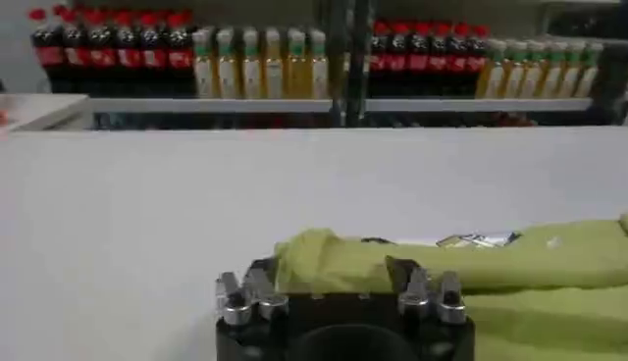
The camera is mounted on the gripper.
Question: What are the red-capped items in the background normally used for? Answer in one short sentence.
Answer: They are normally used to hold drinks.

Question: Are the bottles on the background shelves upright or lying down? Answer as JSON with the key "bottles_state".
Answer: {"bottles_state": "upright"}

Question: Tell me if the lime yellow-green cotton T-shirt at [510, 265] is nearer to the camera than 50 cm. Reply YES or NO.
Answer: YES

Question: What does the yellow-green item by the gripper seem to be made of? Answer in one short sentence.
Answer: It seems to be made of soft fabric.

